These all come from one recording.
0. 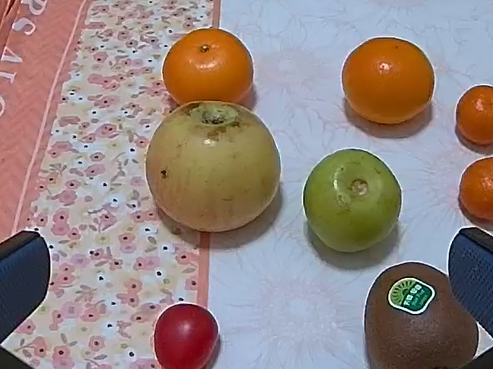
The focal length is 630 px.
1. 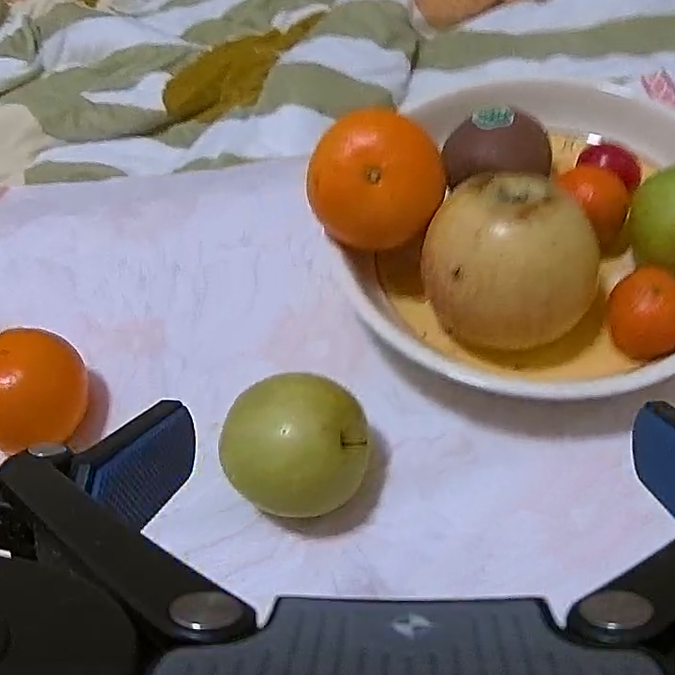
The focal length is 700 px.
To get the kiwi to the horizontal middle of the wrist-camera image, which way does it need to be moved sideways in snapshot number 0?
left

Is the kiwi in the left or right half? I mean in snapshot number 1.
right

